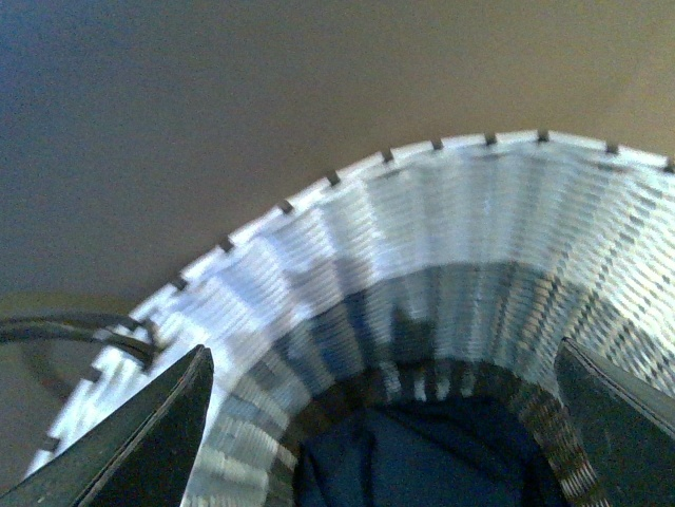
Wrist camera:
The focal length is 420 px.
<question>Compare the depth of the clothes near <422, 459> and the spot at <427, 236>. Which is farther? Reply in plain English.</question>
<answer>That would be the clothes near <422, 459>.</answer>
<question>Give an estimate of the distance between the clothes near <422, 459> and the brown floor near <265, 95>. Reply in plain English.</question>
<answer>Somewhere around 391 mm.</answer>
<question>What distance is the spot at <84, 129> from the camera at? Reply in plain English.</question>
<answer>About 196 mm from the camera.</answer>
